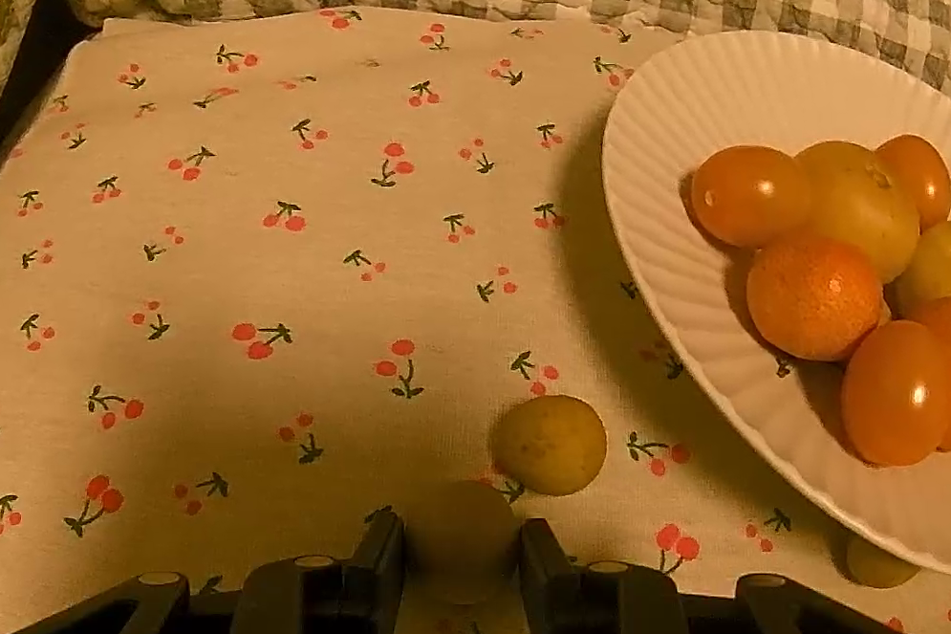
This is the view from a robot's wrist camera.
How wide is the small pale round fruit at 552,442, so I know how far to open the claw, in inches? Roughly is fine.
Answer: 1 in
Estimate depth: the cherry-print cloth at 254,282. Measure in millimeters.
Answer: 202 mm
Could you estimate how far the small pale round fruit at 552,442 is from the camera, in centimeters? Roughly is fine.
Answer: 16 cm
